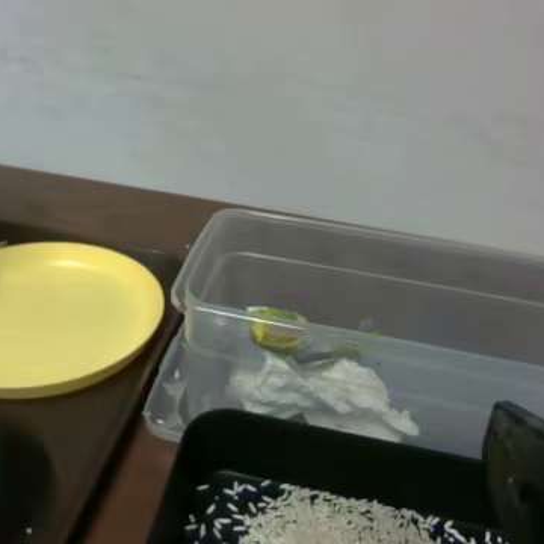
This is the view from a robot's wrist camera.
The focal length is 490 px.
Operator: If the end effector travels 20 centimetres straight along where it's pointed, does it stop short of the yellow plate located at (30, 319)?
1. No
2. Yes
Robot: 2
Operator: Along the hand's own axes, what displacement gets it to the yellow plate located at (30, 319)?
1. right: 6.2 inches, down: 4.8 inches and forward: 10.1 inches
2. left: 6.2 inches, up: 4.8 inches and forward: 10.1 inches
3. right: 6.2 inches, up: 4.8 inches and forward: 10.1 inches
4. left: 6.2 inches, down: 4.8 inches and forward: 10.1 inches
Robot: 4
